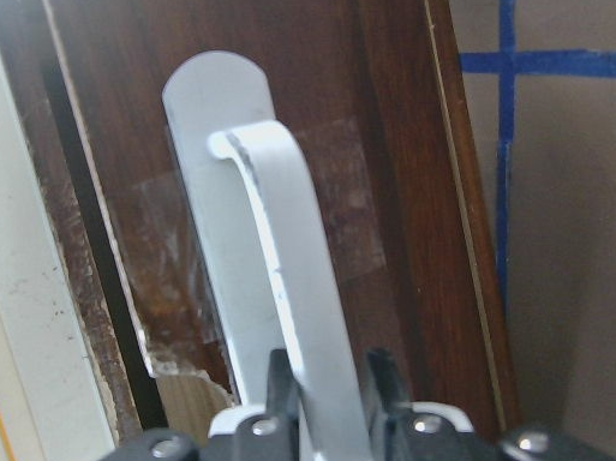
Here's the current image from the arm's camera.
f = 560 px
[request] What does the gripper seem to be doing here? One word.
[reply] Opening
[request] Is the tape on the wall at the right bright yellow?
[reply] No, the tape on the right is blue.
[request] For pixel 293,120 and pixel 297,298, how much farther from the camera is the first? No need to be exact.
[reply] 4 centimeters
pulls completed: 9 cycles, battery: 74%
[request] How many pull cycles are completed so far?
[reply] 9 cycles have been completed so far.
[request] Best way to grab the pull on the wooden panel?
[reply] Close around the bar, then pull gently.
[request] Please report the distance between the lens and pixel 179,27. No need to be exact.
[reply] 14 centimeters
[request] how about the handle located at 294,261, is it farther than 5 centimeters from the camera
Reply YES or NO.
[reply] YES
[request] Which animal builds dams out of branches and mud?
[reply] The beaver
